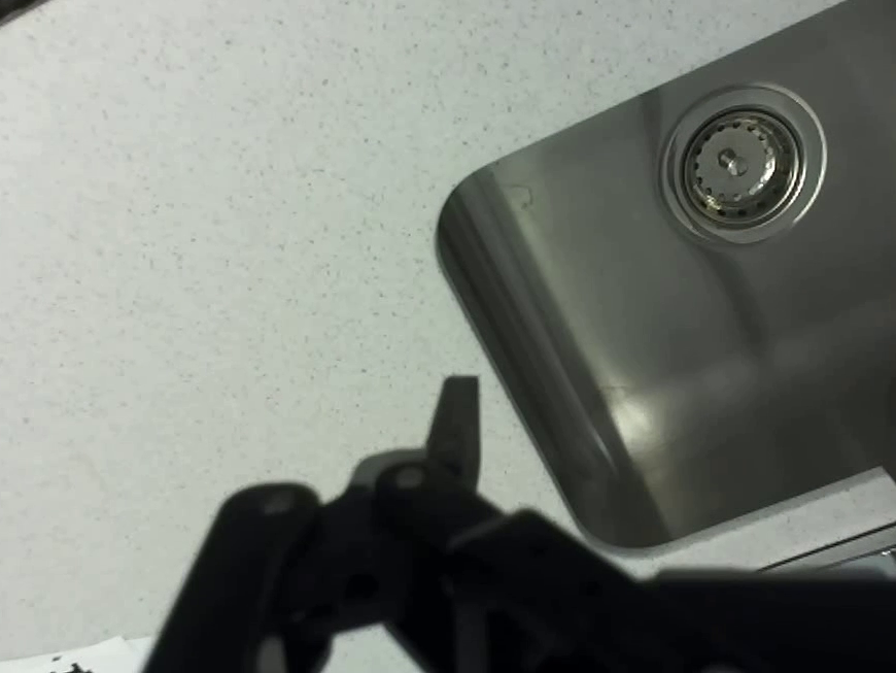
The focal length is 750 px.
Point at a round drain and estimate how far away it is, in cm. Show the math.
Position in the image: (746, 148)
Endpoints: (662, 164), (824, 164)
Size in the image = 824 − 662 = 162 px
Actual size ≈ 11.6 cm
Depth = focal length × actual size / size in the image = 750 × 11.6 / 162 = 53.7 cm
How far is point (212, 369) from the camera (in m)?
0.420
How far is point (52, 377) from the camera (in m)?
0.422
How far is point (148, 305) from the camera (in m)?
0.406
